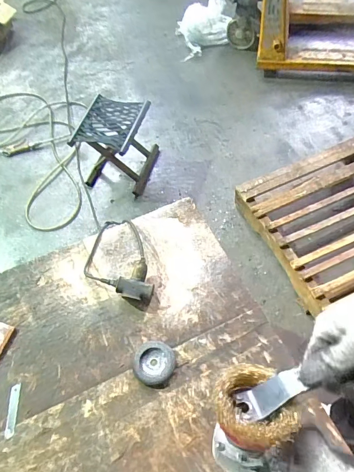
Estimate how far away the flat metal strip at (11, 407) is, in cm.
73.7
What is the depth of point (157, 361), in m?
0.77
